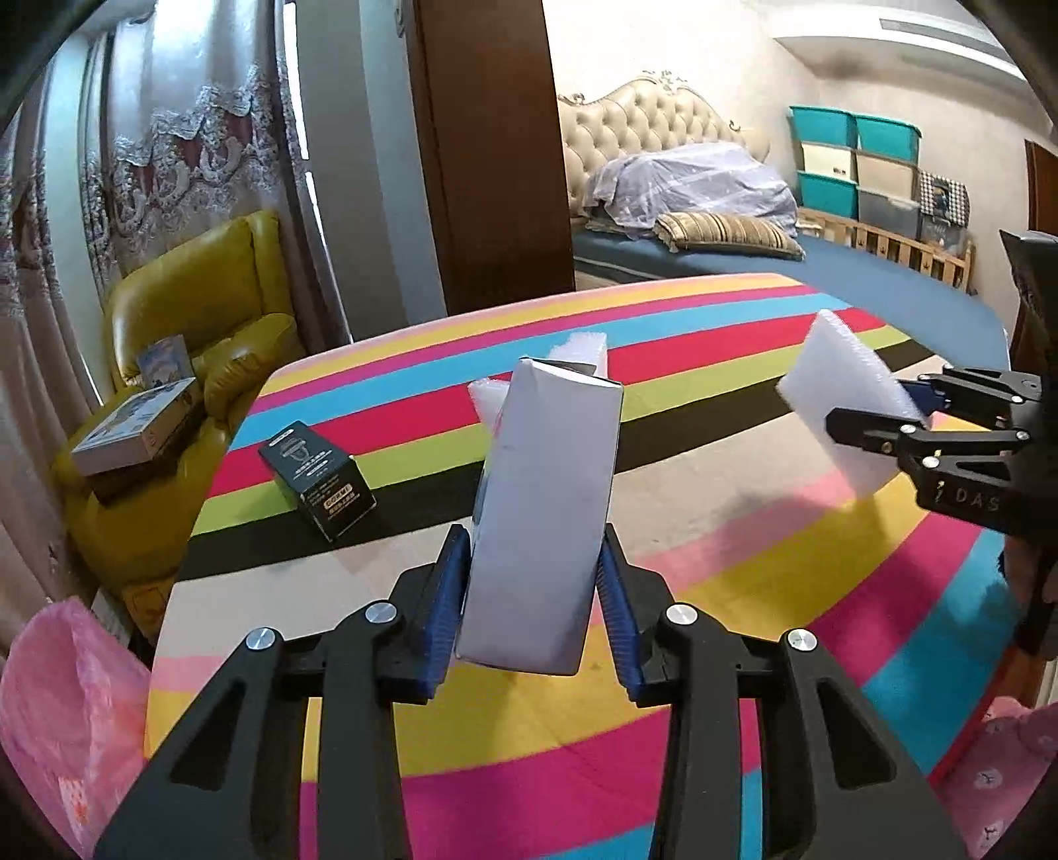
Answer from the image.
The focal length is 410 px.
Width across the plain white cardboard box, please. roughly 3.6 centimeters
what depth is the plain white cardboard box at roughly 10.7 centimeters
Please give distance of the rainbow-striped table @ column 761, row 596 from the small black printed carton @ column 318, row 480. roughly 22.6 centimeters
